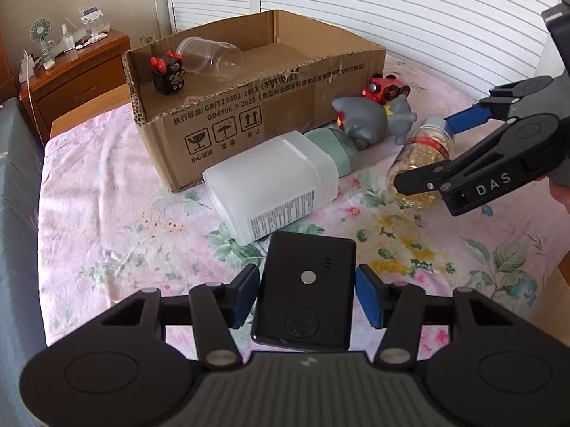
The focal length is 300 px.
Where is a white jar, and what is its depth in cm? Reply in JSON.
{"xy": [277, 182], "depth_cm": 19.4}
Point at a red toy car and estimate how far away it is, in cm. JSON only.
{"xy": [383, 90], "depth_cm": 27.2}
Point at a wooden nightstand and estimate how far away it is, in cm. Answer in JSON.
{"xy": [81, 75], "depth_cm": 75.6}
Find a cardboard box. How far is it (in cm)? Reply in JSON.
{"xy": [266, 107], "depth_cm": 23.8}
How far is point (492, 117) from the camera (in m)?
0.22
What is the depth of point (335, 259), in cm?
15.5
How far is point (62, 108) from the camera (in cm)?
75.8
